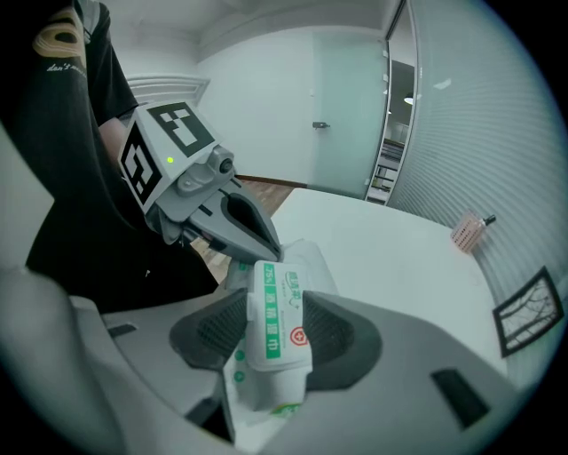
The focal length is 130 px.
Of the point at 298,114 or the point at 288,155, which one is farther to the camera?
the point at 288,155

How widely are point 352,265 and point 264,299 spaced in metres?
0.157

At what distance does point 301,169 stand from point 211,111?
6.813 feet

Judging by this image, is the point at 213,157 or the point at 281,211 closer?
the point at 213,157

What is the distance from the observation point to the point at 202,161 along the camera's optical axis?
109 mm

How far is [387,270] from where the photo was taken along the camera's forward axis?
7.17 inches

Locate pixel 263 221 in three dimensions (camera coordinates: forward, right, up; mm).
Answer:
(154, -19, 5)

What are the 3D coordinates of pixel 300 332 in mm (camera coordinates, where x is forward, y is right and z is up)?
(106, 20, -101)

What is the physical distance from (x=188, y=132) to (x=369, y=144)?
2079 millimetres

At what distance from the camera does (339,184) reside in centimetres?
189.8

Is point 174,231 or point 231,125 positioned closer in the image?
point 174,231

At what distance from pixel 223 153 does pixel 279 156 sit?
219.6 cm

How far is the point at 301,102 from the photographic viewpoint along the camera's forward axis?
1.415 meters

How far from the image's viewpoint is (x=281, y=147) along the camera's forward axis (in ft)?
6.304

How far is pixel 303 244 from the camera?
176 mm

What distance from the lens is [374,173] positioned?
1581mm

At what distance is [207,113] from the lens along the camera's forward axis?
195.3 cm
